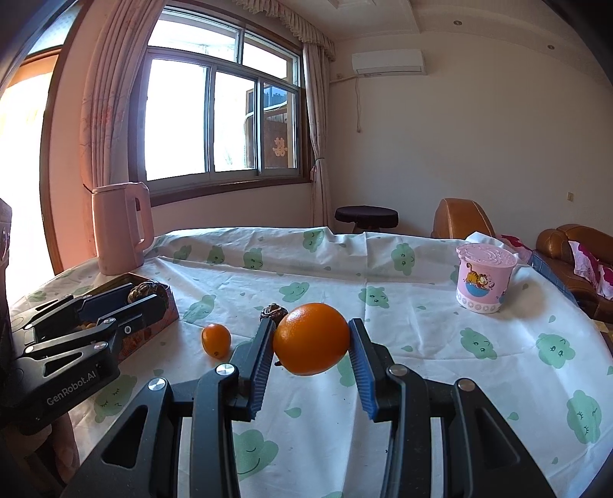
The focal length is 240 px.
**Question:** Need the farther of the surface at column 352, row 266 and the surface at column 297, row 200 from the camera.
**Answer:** The surface at column 297, row 200

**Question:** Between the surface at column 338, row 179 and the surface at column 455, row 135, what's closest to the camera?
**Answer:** The surface at column 455, row 135

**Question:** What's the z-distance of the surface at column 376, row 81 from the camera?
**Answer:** Around 191 cm

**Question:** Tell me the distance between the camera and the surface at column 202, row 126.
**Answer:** Around 131 cm

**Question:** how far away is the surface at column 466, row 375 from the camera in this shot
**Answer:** Around 18 cm

